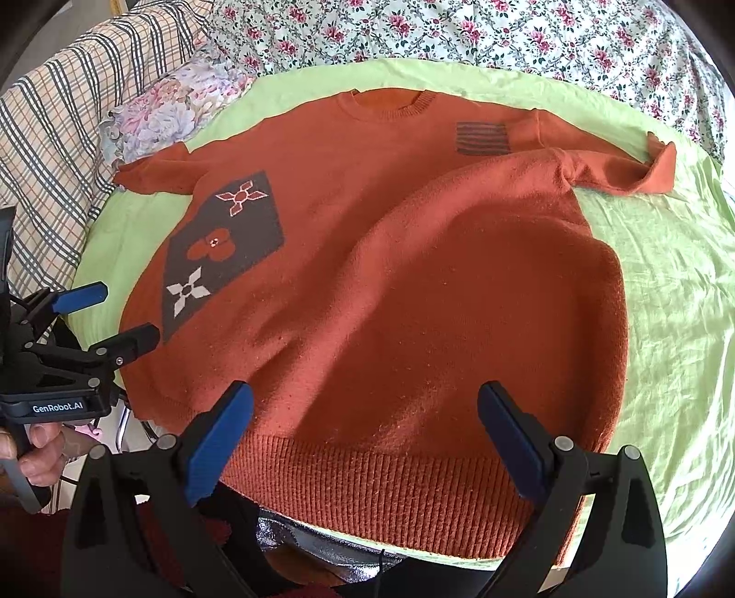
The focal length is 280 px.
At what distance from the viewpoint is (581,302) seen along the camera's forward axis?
0.476 ft

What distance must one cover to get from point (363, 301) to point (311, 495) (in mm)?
133

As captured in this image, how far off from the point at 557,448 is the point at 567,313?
11.7 cm

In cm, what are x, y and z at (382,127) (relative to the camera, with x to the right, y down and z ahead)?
(2.6, -25.4, 34.8)

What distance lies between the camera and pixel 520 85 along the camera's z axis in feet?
1.12

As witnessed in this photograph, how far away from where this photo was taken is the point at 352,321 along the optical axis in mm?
194

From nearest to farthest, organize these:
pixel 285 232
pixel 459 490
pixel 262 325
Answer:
pixel 459 490
pixel 262 325
pixel 285 232

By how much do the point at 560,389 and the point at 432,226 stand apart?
158mm

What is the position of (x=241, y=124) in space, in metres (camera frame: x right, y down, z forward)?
(-0.252, -0.370, 0.455)

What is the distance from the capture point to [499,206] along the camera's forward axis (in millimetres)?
224

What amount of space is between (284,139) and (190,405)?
1.249ft

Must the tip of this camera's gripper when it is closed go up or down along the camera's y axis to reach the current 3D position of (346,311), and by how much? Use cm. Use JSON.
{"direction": "up", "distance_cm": 3.2}

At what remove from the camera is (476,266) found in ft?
0.64

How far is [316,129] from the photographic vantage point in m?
0.36

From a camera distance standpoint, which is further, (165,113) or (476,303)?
(165,113)

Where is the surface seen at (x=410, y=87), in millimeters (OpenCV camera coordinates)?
(81, -389, 392)

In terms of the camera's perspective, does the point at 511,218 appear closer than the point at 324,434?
No

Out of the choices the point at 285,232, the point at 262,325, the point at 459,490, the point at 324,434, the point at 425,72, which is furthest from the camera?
the point at 425,72

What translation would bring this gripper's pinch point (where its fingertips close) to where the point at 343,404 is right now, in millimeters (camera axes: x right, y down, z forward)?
(-14, 24, 36)

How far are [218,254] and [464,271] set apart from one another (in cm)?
21.9

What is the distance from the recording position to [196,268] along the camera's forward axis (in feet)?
0.78

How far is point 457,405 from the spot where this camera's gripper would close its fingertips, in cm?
5.6

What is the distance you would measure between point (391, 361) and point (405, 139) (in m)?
0.29

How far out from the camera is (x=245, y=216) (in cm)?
27.3

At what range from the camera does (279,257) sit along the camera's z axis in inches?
9.22

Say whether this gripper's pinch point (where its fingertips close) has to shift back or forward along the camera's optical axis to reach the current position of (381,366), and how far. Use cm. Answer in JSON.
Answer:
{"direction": "forward", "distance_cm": 4.4}

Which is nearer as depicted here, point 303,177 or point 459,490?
point 459,490
